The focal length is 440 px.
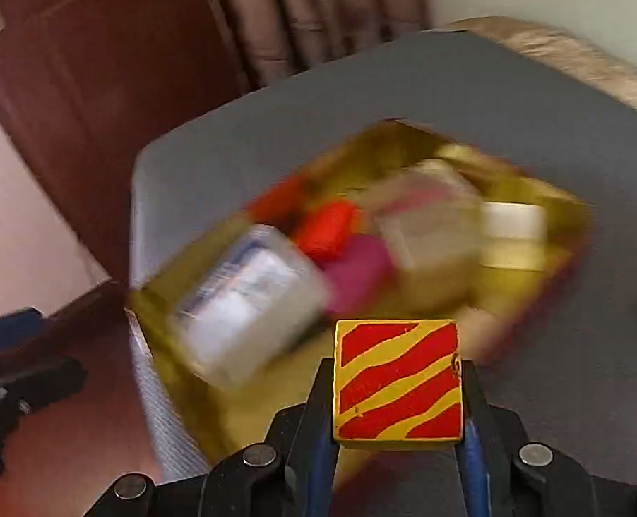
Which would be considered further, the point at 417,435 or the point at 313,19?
the point at 313,19

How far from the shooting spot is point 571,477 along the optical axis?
6.1cm

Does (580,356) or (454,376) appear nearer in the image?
(454,376)

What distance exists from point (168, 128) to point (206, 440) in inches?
34.72

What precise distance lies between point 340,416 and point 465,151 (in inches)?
8.77

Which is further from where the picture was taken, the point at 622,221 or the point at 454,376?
the point at 622,221

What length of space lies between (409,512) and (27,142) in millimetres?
1074

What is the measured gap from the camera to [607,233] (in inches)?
9.84

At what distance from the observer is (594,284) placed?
22.9 cm

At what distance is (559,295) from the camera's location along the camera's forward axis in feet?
0.763

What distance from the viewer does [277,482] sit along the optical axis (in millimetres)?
76

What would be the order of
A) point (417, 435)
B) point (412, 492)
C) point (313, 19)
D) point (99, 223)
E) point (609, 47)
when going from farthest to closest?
point (99, 223), point (313, 19), point (609, 47), point (412, 492), point (417, 435)

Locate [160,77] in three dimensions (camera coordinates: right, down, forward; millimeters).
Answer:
(-360, -393, 864)

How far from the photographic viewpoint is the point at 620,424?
169 millimetres

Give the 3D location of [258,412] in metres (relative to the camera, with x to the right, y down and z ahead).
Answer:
(-0.037, 0.090, 0.246)

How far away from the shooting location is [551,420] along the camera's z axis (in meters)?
0.187

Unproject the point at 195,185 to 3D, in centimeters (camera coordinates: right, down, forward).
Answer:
(-13.1, -7.6, 44.7)

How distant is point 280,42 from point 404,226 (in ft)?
2.401

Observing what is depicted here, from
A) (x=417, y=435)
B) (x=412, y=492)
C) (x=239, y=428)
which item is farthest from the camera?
(x=239, y=428)

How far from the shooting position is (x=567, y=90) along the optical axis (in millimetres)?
382

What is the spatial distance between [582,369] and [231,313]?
198 mm

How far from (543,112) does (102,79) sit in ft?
2.882

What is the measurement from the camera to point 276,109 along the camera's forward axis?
0.521m
